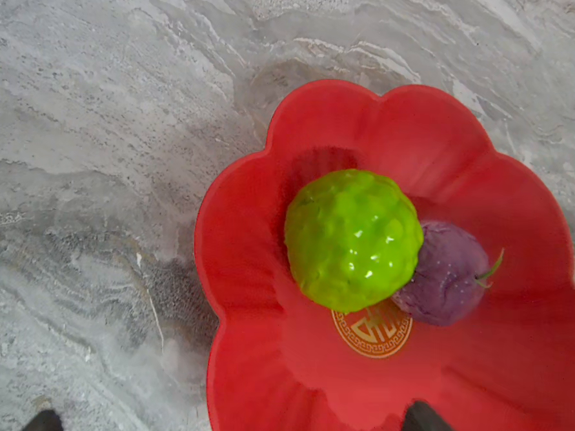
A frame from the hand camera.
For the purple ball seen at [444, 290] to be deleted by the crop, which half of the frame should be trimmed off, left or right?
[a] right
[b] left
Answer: [a]
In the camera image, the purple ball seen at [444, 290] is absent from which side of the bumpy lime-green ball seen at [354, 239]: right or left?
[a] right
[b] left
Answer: [b]
